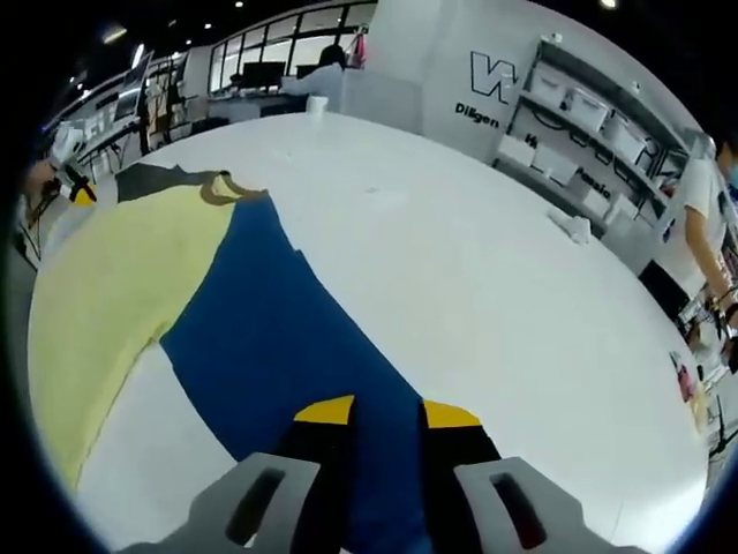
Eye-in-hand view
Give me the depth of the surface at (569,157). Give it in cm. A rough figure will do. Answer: Its depth is about 151cm.
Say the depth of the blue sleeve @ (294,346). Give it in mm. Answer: The blue sleeve @ (294,346) sits about 153mm away.
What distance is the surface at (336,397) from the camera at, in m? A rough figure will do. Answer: I'd say 0.14m.
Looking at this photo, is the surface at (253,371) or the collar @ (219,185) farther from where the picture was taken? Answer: That's the collar @ (219,185).
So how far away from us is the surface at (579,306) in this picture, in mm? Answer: Close to 275mm.
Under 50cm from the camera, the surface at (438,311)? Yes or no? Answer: Yes
